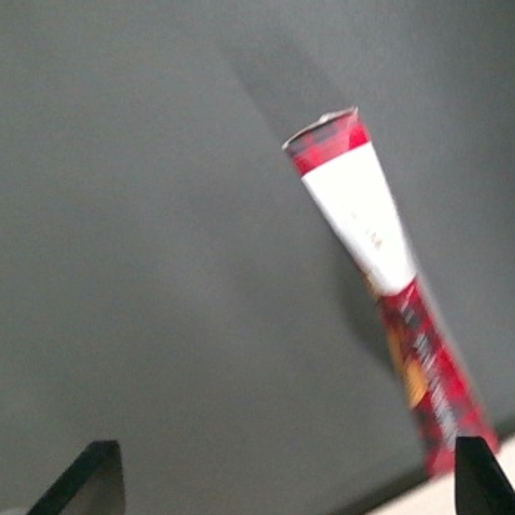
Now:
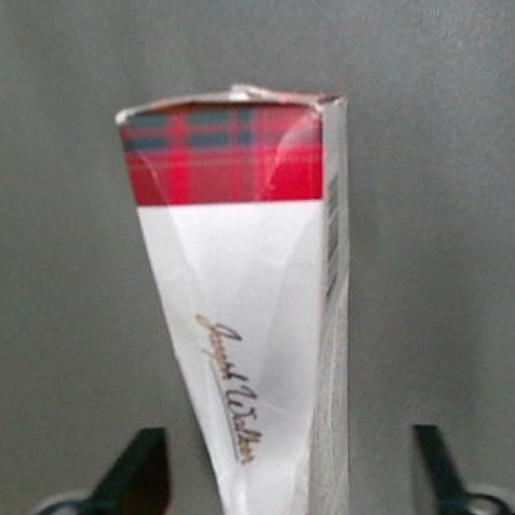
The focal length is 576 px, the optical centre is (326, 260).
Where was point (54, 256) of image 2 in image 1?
[233, 257]
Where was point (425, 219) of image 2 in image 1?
[417, 151]
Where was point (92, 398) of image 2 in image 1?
[281, 329]
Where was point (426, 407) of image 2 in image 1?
[463, 252]
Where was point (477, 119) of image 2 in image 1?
[420, 89]
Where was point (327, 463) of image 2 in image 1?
[414, 260]
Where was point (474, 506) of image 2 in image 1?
on the gripper
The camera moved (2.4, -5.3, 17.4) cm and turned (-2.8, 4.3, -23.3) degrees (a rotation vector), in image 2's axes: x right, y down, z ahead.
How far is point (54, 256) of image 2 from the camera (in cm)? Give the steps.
Match in image 1: (233, 257)
Lens distortion: small
Corrected for the turn = (233, 257) rotated by (2.8, -4.3, 23.3) degrees = (204, 183)
Parallax in x = 204 - 54 = 150 px
Pixels from centre = 204 - 326 = -122 px
Depth = (focal length * move right - pixels from centre * move ahead) / parallax = (576 * 2.4 - (-122) * 17.4) / 150 = (1382.4 - (-2122.8)) / 150 = 3505.2 / 150 = 23.4 cm
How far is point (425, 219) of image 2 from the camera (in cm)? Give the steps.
Match in image 1: (417, 151)
Lens distortion: small
Corrected for the turn = (417, 151) rotated by (2.8, -4.3, 23.3) degrees = (416, 160)
Parallax in y = 160 - 219 = -59 px
Pixels from centre = 160 - 260 = -100 px
Depth = (focal length * move down - pixels from centre * move ahead) / parallax = (576 * (-5.3) - (-100) * 17.4) / (-59) = (-3052.8 - (-1740)) / (-59) = -1312.8 / (-59) = 22.3 cm
